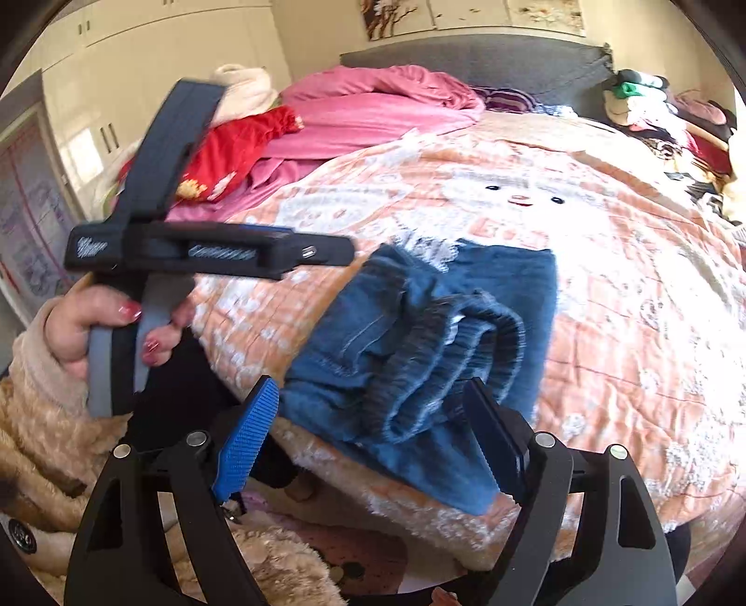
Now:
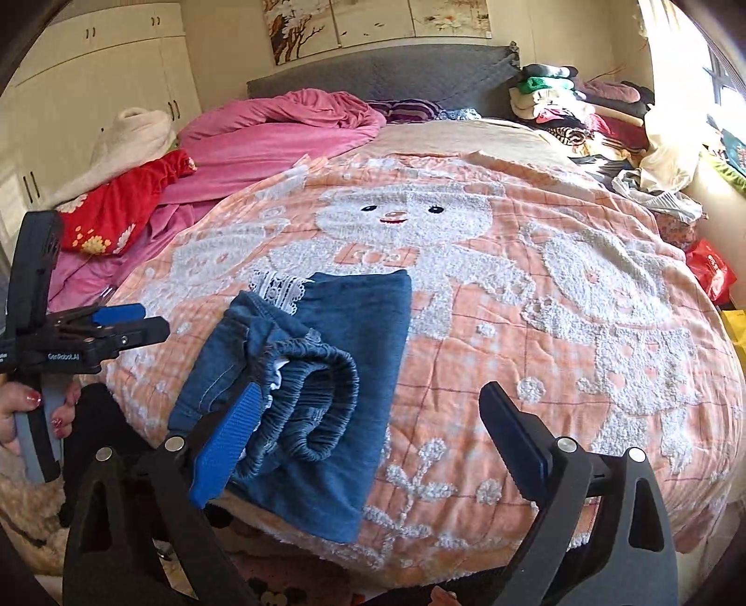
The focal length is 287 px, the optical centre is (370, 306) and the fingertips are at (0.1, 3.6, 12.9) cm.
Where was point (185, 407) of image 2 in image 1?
[318, 355]
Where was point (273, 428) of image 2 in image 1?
[439, 386]
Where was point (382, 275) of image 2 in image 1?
[531, 250]
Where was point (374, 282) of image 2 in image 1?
[525, 255]
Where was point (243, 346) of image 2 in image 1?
[400, 296]
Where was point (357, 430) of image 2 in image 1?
[512, 397]
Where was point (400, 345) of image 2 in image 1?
[551, 319]
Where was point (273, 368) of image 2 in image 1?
[452, 320]
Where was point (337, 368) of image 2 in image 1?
[500, 332]
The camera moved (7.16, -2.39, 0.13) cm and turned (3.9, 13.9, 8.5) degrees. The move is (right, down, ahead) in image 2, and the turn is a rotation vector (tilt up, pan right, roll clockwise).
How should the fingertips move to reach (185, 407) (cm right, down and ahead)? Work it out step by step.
In image 1: (318, 355)
Lens distortion: too large to triangulate
Depth ≈ 18.8 cm
Right of the camera ≈ -15.1 cm
Down from the camera ≈ 8.3 cm
From the fingertips = (right, down, depth) - fingertips = (-15.1, 8.3, 18.8) - (0.1, 3.6, 12.9) = (-15.2, 4.7, 5.9) cm
Between the fingers? no
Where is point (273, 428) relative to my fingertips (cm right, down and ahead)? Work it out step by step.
In image 1: (439, 386)
Lens distortion: too large to triangulate
Depth ≈ 16.4 cm
Right of the camera ≈ -6.2 cm
Down from the camera ≈ 7.8 cm
From the fingertips = (right, down, depth) - fingertips = (-6.2, 7.8, 16.4) - (0.1, 3.6, 12.9) = (-6.3, 4.2, 3.5) cm
Between the fingers? no
